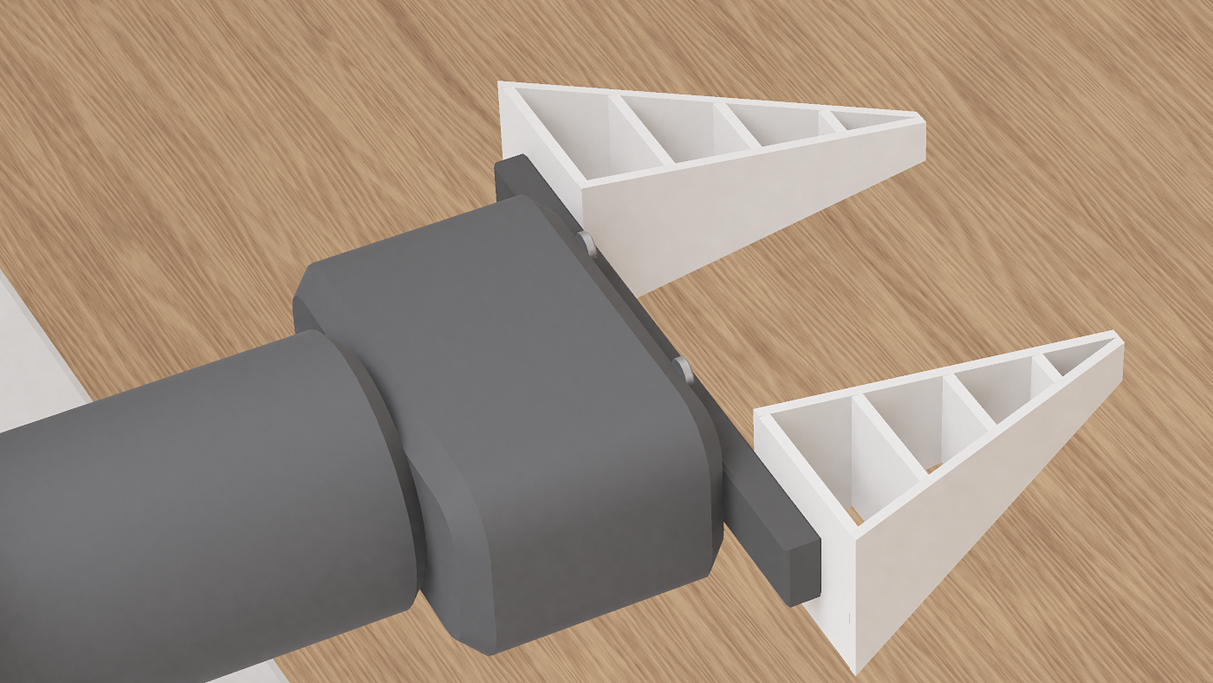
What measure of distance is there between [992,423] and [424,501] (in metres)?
0.086

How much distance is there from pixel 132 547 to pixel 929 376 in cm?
12.4

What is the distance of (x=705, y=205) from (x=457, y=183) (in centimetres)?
149.0

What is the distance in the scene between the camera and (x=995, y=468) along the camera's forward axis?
62.7 centimetres

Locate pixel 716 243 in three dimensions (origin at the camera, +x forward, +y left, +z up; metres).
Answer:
(0.684, -0.018, 0.016)

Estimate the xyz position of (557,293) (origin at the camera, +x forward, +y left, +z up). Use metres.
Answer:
(0.638, 0.007, 0.007)

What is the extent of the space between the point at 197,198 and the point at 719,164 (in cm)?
150.9

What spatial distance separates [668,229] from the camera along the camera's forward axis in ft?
2.223

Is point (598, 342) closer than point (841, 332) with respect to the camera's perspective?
Yes

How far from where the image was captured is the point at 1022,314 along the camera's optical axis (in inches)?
82.06

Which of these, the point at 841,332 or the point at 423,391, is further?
the point at 841,332

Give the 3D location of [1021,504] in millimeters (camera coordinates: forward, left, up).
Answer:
(1999, -199, -78)

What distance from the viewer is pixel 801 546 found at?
2.006 feet

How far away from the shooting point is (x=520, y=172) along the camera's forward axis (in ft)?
2.232

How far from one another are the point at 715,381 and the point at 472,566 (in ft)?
4.767

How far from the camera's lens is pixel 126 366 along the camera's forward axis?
2.086 m

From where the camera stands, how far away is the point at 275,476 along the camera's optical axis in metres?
0.609

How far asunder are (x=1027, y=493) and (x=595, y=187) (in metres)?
1.358

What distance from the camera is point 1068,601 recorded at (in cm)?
195.8

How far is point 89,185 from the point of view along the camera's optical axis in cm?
217.5
